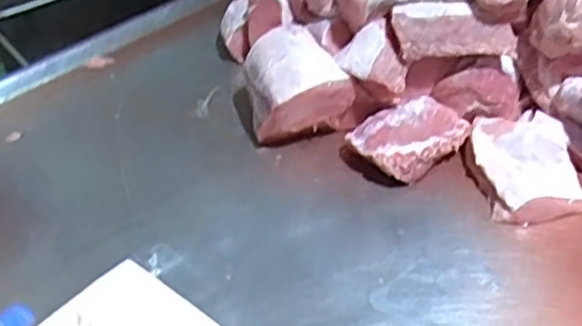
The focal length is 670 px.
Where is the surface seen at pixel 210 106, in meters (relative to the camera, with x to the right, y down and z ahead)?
(-0.140, -0.099, 1.178)

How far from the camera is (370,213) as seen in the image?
37.12 inches

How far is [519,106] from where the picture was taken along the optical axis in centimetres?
102.6

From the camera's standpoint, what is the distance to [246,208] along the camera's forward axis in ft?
3.123

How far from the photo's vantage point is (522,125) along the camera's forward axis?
994mm

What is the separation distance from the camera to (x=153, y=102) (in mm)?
1224

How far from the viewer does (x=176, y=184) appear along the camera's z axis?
3.321 feet

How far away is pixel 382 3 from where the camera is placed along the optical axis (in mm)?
1023

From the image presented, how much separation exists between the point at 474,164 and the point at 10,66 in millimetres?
1414

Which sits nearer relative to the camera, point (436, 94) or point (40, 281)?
point (40, 281)

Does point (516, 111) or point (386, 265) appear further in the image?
point (516, 111)

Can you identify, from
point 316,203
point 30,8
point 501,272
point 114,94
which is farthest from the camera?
point 30,8

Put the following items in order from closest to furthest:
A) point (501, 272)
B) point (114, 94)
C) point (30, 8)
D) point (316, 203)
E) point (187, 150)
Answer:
point (501, 272) → point (316, 203) → point (187, 150) → point (114, 94) → point (30, 8)

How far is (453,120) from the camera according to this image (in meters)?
1.022

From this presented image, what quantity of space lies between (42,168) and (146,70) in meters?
0.354

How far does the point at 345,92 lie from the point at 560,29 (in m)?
0.318

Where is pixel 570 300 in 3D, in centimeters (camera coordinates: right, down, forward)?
(34.2, 16.9, 81.8)

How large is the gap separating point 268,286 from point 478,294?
25.7cm

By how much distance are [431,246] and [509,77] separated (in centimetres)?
32.0

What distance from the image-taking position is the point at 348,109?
1063mm

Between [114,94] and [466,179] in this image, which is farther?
[114,94]

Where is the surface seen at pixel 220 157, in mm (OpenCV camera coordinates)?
(-111, -8, 1061)

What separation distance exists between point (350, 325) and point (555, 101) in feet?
1.616
